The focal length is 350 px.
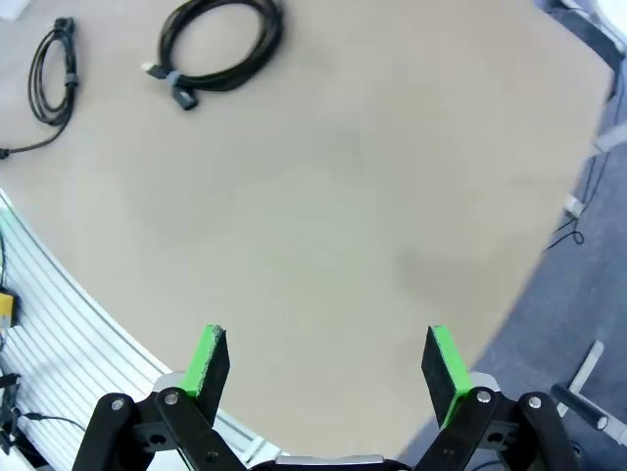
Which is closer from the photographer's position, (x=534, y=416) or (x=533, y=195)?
(x=534, y=416)

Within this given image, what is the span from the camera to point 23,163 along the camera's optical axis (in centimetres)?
38.3

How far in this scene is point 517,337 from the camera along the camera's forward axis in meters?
1.140

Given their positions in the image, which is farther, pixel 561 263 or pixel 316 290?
pixel 561 263

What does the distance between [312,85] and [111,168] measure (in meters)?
0.248

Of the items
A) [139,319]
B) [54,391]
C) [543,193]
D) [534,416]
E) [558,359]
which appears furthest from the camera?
[558,359]

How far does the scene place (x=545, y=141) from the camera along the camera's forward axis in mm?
309

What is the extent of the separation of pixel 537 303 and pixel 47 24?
1.603 m

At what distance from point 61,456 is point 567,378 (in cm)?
168.1

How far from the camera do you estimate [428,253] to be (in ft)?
1.055

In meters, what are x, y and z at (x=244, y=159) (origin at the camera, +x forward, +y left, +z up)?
(0.343, 0.072, 0.085)

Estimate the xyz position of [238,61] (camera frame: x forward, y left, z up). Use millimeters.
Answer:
(346, 85, 200)

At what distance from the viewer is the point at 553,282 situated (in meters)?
1.126

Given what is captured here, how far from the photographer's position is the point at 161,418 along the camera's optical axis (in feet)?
0.279

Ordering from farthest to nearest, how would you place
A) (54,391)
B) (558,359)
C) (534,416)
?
(558,359)
(54,391)
(534,416)

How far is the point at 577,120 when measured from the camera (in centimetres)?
30.4

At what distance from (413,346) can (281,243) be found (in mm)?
160

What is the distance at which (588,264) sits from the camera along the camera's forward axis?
110.5cm

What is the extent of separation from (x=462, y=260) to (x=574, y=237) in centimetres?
117.2

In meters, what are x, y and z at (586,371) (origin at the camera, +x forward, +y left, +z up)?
(1.065, -1.088, -0.511)

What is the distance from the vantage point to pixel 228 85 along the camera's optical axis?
13.44 inches

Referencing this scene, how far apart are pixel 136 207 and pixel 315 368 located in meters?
0.256

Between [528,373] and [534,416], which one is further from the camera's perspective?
[528,373]
